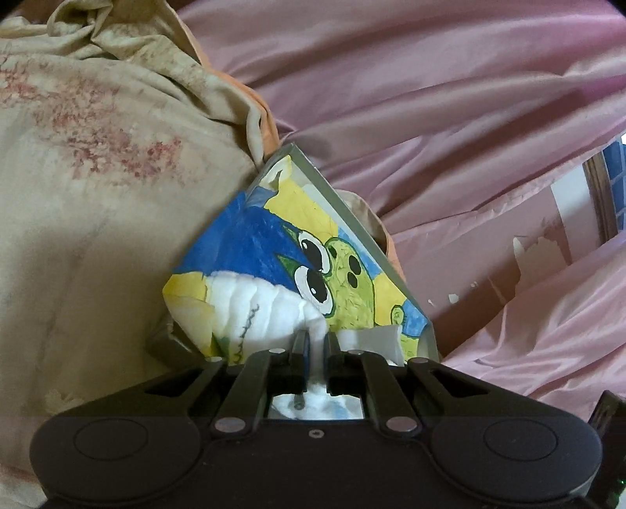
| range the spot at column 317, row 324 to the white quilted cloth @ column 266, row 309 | 2.5 cm |
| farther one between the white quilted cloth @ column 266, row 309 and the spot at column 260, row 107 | the spot at column 260, row 107 |
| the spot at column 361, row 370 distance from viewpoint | 9.3 cm |
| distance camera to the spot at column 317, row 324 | 13.6 cm |
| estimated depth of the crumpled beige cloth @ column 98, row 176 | 13.6 cm |
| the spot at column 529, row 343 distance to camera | 45.1 cm |
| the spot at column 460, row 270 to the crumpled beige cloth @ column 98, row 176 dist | 62.5 cm |
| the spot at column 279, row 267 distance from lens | 25.2 cm |
